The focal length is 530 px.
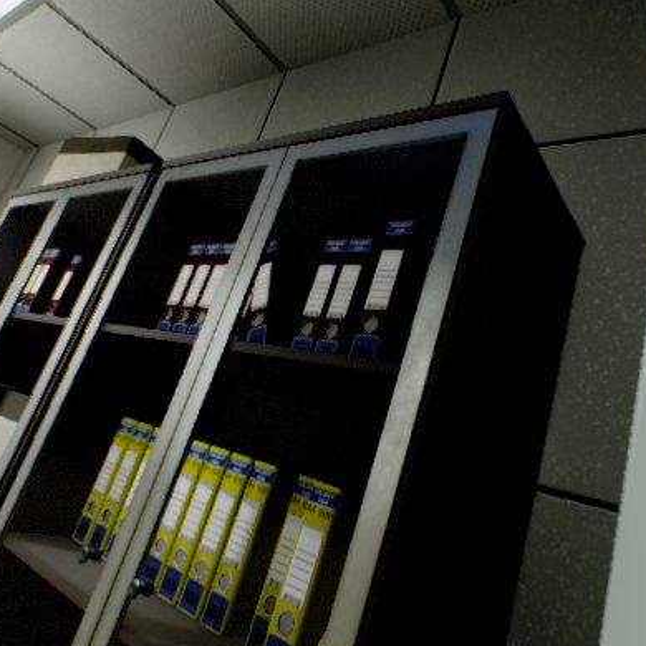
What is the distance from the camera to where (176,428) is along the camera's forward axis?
3.67 feet

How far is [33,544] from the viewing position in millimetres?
1375

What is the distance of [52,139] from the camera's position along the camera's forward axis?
180 inches

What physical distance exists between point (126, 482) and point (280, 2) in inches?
79.2

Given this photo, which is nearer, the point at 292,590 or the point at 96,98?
the point at 292,590

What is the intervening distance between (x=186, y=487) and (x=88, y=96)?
10.7ft

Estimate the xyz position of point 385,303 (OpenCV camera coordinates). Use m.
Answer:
(0.13, -0.04, 1.02)

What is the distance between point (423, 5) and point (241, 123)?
1139 mm

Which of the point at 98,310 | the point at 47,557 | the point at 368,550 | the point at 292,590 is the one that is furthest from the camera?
the point at 98,310

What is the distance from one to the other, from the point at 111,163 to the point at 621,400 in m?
2.05

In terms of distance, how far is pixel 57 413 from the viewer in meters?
1.45

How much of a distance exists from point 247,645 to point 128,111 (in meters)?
3.51

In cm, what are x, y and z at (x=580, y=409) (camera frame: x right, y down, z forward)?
(62, 21, 119)

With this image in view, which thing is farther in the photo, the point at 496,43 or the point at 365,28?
the point at 365,28

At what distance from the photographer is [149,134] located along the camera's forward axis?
349cm

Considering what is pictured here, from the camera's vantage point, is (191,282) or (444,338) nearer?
(444,338)

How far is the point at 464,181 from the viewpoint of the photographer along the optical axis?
2.90 feet

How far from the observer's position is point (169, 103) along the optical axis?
3.44m

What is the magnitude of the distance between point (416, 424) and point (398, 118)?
629 mm

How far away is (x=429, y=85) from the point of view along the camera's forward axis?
1.99 meters

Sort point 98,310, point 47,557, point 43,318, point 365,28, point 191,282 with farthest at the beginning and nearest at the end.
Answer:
point 365,28 > point 43,318 > point 191,282 > point 98,310 > point 47,557

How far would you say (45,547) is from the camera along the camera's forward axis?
137cm

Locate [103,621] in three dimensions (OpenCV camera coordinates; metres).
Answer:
(-0.38, 0.53, 1.03)
